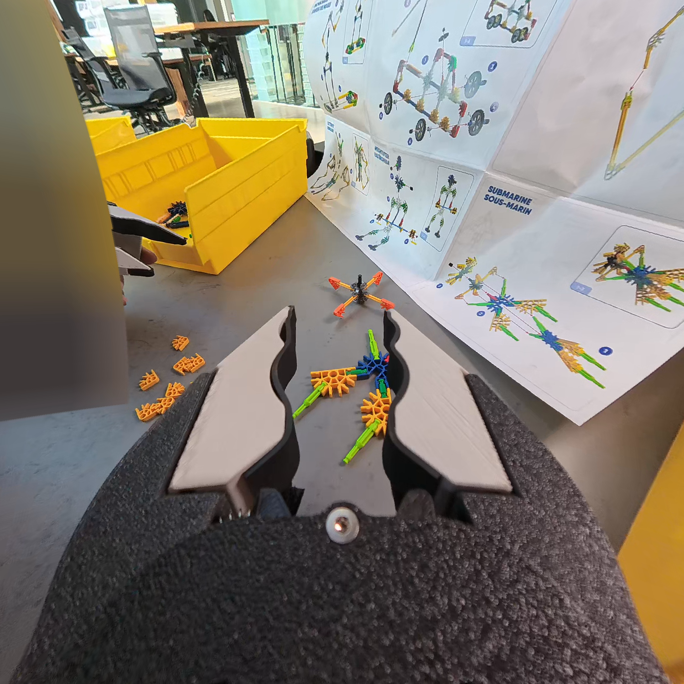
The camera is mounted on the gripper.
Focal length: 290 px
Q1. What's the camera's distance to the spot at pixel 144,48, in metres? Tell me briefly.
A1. The distance between the lens and the spot at pixel 144,48 is 2.585 m.

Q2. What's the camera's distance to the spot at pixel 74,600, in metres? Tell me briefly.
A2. The distance between the lens and the spot at pixel 74,600 is 0.046 m.

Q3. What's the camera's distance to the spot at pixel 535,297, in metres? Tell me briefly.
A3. The distance between the lens and the spot at pixel 535,297 is 0.240 m.

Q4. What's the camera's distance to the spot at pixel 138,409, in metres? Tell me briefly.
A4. The distance between the lens and the spot at pixel 138,409 is 0.232 m.

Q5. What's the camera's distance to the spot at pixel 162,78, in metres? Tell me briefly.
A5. The distance between the lens and the spot at pixel 162,78 is 2.645 m.

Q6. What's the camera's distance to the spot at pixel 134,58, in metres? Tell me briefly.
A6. The distance between the lens and the spot at pixel 134,58 is 2.648 m.

